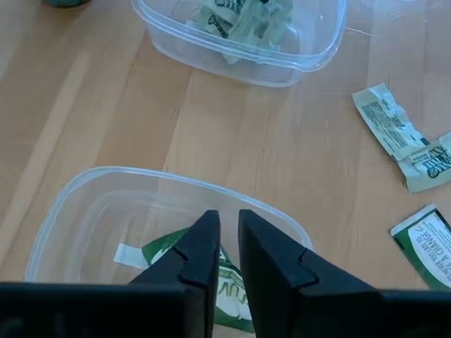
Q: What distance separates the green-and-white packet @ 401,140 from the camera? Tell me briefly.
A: Seen from the camera, the green-and-white packet @ 401,140 lies at a depth of 9.1 in.
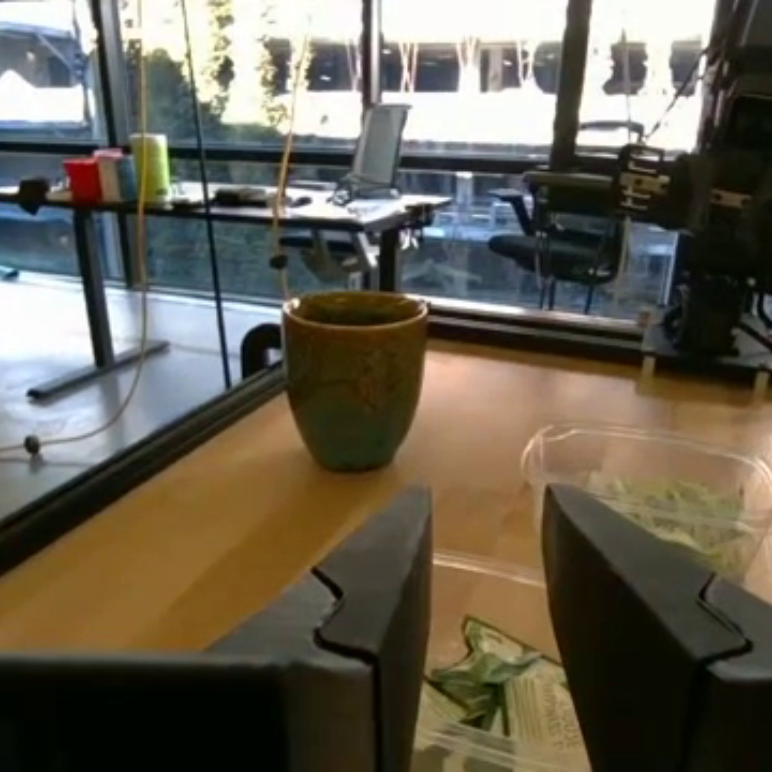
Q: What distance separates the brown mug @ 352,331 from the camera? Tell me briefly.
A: Seen from the camera, the brown mug @ 352,331 lies at a depth of 17.4 in.
